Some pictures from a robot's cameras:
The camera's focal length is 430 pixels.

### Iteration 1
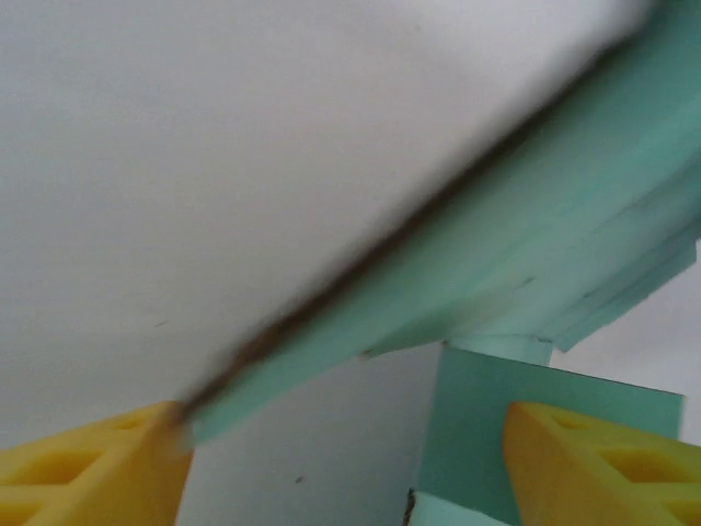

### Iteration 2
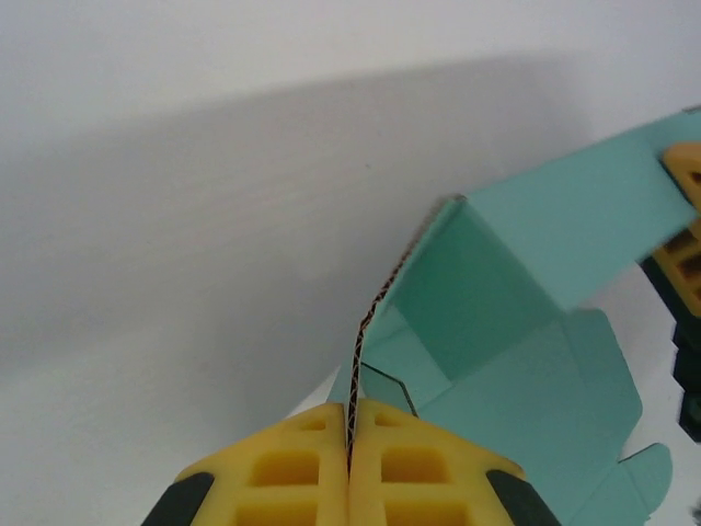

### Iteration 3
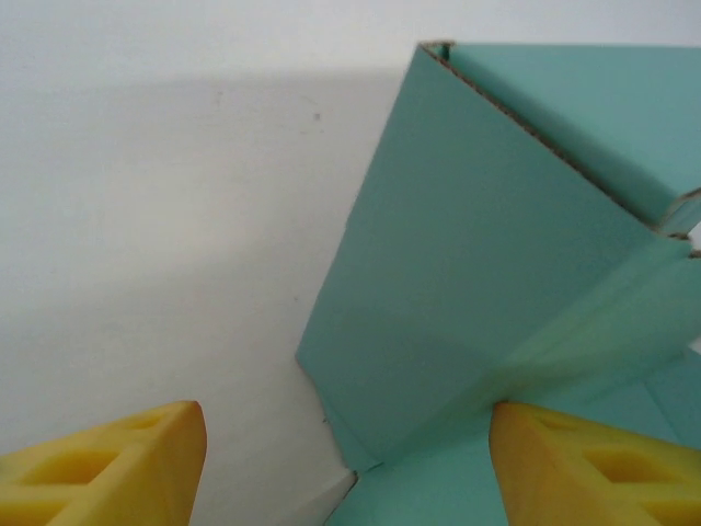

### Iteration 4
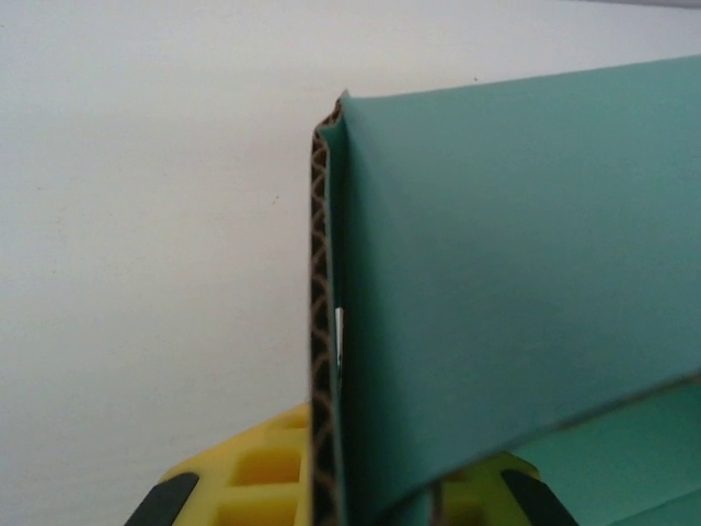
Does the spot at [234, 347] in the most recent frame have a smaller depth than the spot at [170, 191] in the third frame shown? No.
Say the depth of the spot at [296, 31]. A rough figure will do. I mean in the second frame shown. 19 cm.
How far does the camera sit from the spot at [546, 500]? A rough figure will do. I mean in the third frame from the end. 24 cm.
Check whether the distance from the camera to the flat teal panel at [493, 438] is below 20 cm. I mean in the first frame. Yes.
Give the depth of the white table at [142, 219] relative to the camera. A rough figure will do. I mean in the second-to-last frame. 13 cm.
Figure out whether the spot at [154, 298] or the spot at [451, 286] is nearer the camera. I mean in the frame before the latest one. The spot at [451, 286].
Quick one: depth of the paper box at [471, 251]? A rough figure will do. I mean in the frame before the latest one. 7 cm.
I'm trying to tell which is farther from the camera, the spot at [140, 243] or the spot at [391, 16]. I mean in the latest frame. The spot at [391, 16].
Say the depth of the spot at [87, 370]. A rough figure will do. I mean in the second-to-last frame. 11 cm.
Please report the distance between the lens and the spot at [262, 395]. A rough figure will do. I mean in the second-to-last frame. 13 cm.
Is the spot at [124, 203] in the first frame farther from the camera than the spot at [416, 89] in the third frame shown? Yes.
